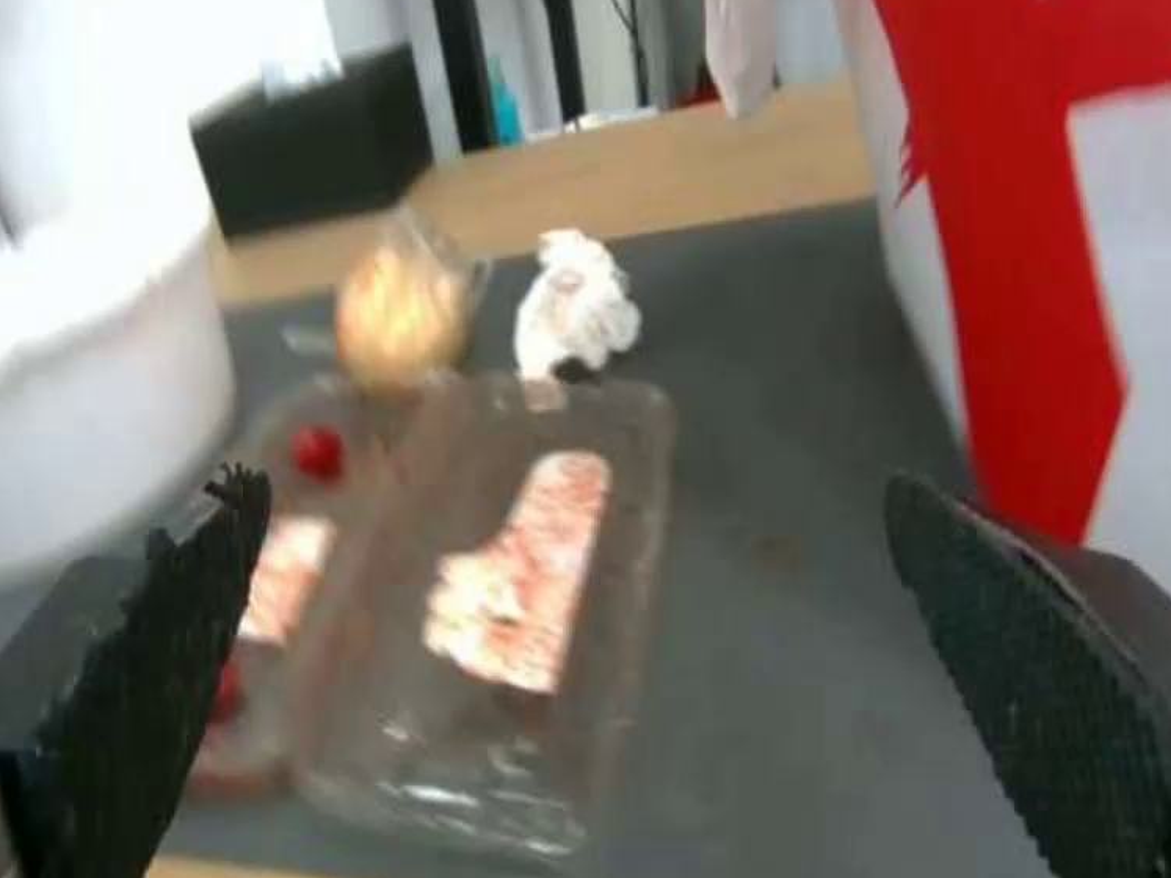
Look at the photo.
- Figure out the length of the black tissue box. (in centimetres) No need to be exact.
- 23 cm
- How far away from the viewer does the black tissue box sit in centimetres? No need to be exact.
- 76 cm
